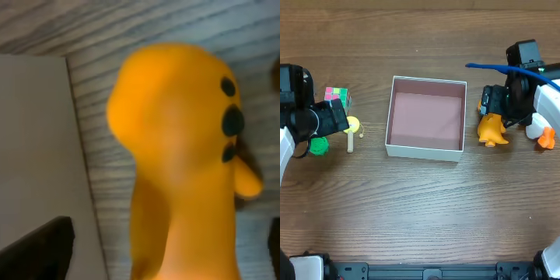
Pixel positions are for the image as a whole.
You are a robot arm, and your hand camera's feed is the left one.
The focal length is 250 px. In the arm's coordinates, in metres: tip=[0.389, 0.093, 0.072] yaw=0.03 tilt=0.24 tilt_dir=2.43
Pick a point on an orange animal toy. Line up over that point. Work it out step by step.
Orange animal toy: at (177, 148)
Where the gripper would land: (173, 209)
Error right in the picture ≈ 0.002 m
Error up in the picture ≈ 0.028 m
Picture right, in the arm's axes = (cos(yaw), sin(yaw)) = (cos(0.03), sin(0.03)) = (1.000, 0.030)
Picture up, in the arm's axes = (-sin(yaw), cos(yaw)) = (-0.030, 1.000)
Move = error right · picture right + error up · picture up = 0.002 · (1.000, 0.030) + 0.028 · (-0.030, 1.000) = (0.001, 0.028) m
New position = tip + move = (0.389, 0.093) + (0.001, 0.028) = (0.390, 0.121) m
Distance to move = √(0.001² + 0.028²) = 0.028 m
Lined up before moving (within 0.02 m)? 0.028 ≥ 0.02, so no
